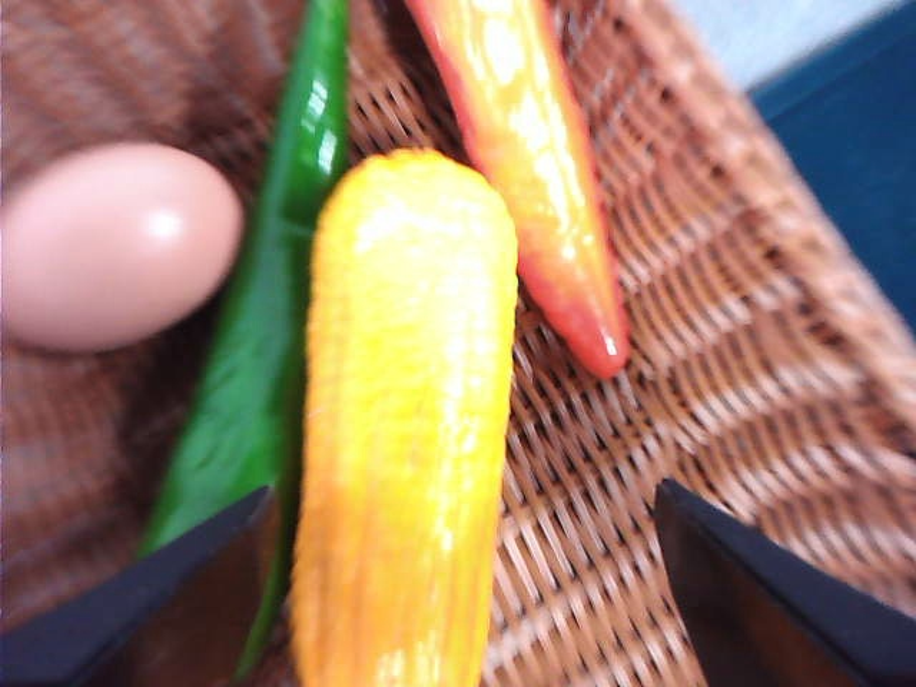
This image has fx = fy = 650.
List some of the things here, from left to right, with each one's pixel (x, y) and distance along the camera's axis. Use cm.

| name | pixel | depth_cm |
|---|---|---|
| brown egg | [109, 246] | 14.5 |
| green chili pepper | [242, 432] | 14.1 |
| yellow corn cob | [411, 321] | 13.4 |
| red chili pepper | [501, 66] | 15.5 |
| brown wicker basket | [767, 374] | 15.5 |

